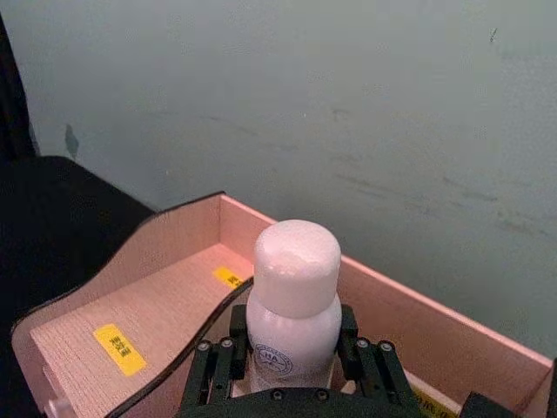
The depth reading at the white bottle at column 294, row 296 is 12.5 centimetres.
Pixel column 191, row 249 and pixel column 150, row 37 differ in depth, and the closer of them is pixel column 191, row 249.
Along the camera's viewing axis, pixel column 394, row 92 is 27.2 centimetres out.
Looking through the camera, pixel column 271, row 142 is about 37.0 centimetres away.
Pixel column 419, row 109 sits 26.5 centimetres from the camera.
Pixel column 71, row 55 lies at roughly 59.0 centimetres from the camera.
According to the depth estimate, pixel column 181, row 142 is 47.3 centimetres from the camera.
